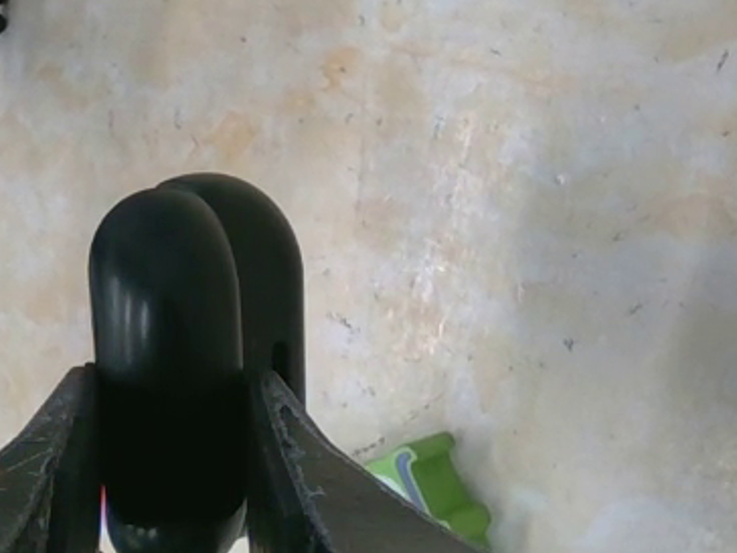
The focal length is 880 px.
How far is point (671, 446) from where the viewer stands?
215 millimetres

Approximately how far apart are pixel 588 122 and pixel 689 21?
0.030 metres

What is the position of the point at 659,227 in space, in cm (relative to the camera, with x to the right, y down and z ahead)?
(6.4, -1.1, 21.4)

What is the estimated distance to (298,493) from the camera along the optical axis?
92mm

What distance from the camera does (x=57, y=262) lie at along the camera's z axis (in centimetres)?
35.7

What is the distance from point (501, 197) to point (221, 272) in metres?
0.121

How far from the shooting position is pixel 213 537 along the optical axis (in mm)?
134

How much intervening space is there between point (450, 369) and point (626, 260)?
5.6cm

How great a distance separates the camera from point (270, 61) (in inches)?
11.05

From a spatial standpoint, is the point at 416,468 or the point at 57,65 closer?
the point at 416,468

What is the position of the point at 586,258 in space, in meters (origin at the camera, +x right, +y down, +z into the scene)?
(0.051, -0.004, 0.224)

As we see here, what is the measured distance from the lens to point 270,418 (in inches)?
4.57

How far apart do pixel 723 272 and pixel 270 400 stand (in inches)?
4.87

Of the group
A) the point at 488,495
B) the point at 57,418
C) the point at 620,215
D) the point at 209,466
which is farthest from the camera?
the point at 488,495

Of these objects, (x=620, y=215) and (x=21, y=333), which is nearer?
(x=620, y=215)

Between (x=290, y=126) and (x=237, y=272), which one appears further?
(x=290, y=126)

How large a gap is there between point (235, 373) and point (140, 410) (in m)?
0.016

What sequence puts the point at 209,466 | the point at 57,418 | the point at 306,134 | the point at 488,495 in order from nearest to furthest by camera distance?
the point at 57,418 < the point at 209,466 < the point at 488,495 < the point at 306,134

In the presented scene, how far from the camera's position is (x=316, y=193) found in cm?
27.3

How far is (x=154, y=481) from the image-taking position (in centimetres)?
13.0

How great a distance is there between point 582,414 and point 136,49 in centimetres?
20.4

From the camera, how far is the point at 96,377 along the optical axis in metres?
0.129

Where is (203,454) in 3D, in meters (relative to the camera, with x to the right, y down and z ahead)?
(-0.025, 0.027, 0.131)
